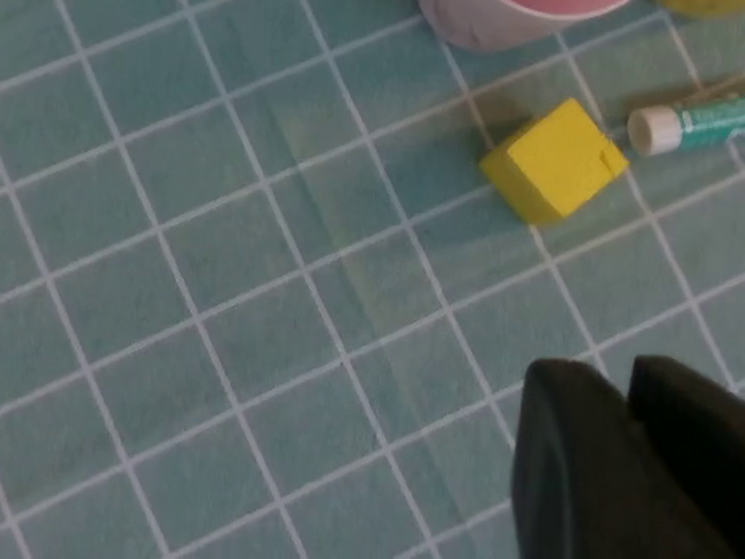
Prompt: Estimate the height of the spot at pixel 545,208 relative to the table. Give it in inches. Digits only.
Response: 1.1

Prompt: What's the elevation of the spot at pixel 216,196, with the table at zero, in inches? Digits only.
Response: 0.0

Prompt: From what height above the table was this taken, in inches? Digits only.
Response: 15.6

